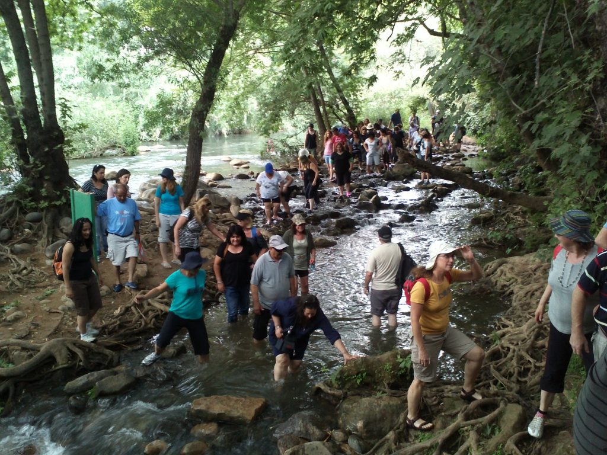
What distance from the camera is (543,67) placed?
706 cm

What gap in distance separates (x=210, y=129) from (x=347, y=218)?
106ft

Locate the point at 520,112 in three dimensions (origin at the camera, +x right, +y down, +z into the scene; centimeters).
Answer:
(312, -166, 682)

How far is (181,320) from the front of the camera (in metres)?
6.05

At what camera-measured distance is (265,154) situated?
85.9 feet

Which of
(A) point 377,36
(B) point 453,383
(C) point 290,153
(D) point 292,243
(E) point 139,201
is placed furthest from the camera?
(C) point 290,153

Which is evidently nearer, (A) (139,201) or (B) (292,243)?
(B) (292,243)

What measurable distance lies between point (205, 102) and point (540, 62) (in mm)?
7404

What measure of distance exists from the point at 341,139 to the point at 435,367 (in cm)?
1323

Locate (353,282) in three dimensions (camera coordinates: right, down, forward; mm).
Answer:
(989, 1082, 9359)

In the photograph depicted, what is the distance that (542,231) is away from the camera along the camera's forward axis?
9.30 m

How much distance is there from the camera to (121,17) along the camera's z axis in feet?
36.0

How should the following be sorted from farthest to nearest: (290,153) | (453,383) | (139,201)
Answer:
(290,153) > (139,201) > (453,383)

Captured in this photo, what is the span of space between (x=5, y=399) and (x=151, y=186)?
454 inches

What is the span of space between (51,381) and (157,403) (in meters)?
1.65

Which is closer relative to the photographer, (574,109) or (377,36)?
(574,109)

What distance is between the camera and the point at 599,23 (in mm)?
5484

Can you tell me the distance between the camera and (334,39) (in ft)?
39.7

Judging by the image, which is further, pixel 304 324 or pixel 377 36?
pixel 377 36

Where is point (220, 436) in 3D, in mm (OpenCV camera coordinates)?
(-904, 2275, 5148)

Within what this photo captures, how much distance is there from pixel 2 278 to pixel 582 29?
961 centimetres

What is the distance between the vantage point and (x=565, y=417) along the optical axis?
13.9ft

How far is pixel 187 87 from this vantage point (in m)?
13.6
